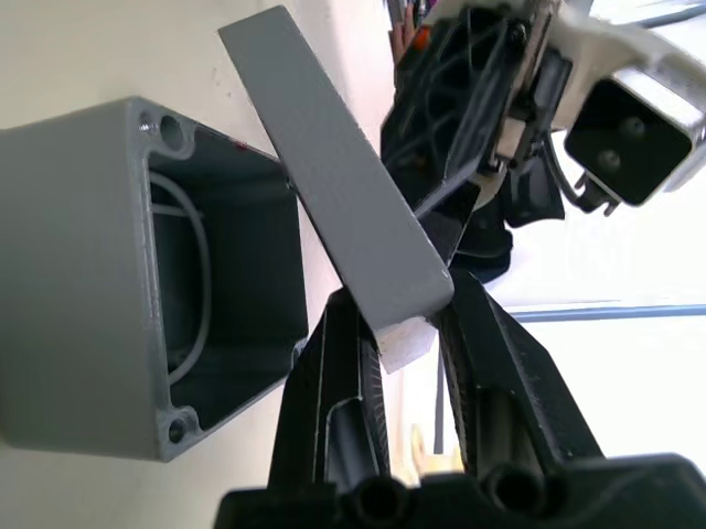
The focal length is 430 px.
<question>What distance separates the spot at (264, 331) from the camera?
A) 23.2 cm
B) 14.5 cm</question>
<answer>B) 14.5 cm</answer>
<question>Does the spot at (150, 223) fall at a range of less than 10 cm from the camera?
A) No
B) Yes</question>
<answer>B) Yes</answer>
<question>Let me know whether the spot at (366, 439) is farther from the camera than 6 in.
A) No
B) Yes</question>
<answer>A) No</answer>
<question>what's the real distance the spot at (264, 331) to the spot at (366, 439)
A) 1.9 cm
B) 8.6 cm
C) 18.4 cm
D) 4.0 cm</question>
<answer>B) 8.6 cm</answer>
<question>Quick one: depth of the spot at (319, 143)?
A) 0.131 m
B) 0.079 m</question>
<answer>B) 0.079 m</answer>
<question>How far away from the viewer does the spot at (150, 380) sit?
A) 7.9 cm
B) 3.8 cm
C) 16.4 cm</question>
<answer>A) 7.9 cm</answer>
